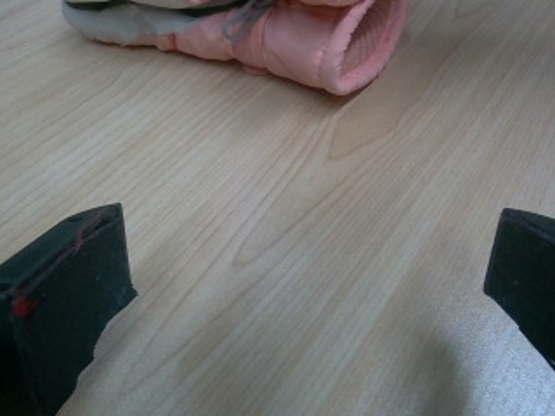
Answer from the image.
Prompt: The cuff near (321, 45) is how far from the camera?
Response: Looks like 15.4 centimeters.

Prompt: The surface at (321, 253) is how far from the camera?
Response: Looks like 12.8 centimeters.

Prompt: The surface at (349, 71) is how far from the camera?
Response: Looks like 17.0 centimeters.

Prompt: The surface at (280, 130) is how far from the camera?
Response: Looks like 16.6 centimeters.

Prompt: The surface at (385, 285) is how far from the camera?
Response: Looks like 11.9 centimeters.

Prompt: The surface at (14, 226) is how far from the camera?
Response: Looks like 14.7 centimeters.

